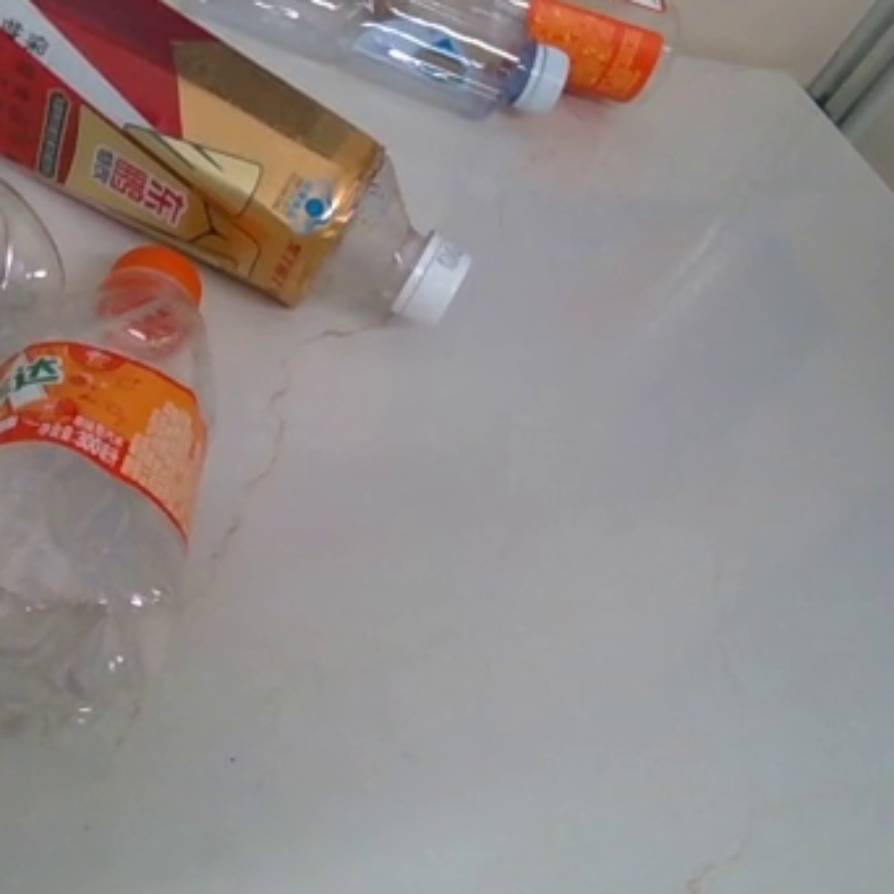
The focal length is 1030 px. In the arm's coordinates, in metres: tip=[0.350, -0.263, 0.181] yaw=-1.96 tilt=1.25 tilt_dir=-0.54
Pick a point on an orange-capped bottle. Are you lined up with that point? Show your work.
Orange-capped bottle: at (71, 495)
Where the gripper would land if lowered straight down: below the picture
Error right in the picture ≈ -0.031 m
Error up in the picture ≈ 0.104 m
Picture right, in the arm's axes = (cos(yaw), sin(yaw)) = (cos(-1.96), sin(-1.96)) = (-0.379, -0.925)
Picture up, in the arm's axes = (-sin(yaw), cos(yaw)) = (0.925, -0.379)
Move = error right × picture right + error up × picture up = -0.031 × (-0.379, -0.925) + 0.104 × (0.925, -0.379) = (0.108, -0.011) m
New position = tip + move = (0.350, -0.263) + (0.108, -0.011) = (0.458, -0.274) m
Distance to move = √(0.108² + (-0.011)²) = 0.109 m
Lined up (within 0.02 m)? 0.109 ≥ 0.02, so no
